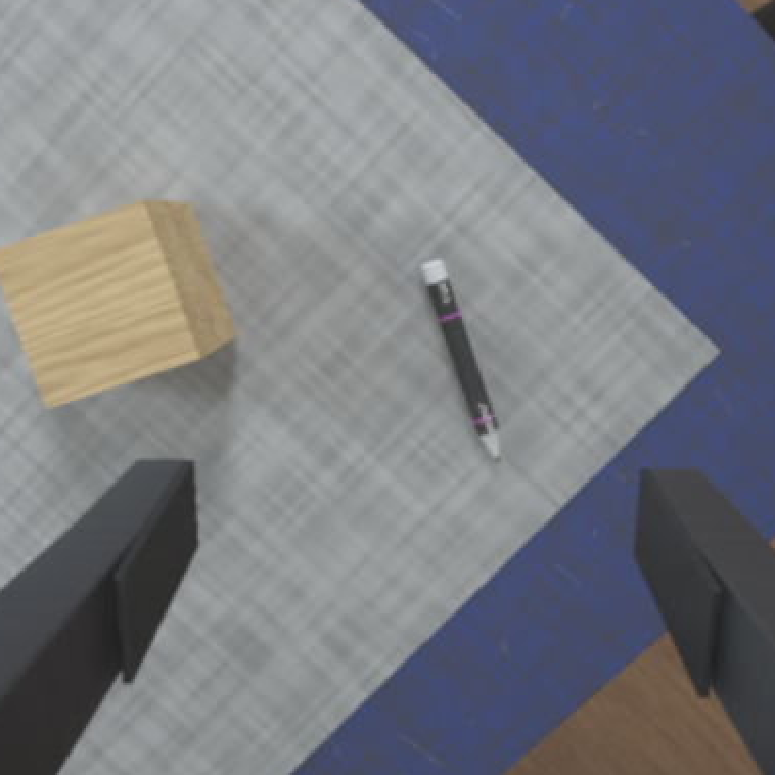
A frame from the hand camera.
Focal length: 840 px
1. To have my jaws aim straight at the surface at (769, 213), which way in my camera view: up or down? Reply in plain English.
Move up in the image.
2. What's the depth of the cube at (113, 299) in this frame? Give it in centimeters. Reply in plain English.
Somewhere near 29.6 centimeters.
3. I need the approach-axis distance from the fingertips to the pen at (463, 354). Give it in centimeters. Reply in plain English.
Approx. 20.9 centimeters.
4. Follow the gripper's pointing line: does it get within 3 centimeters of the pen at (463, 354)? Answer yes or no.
No
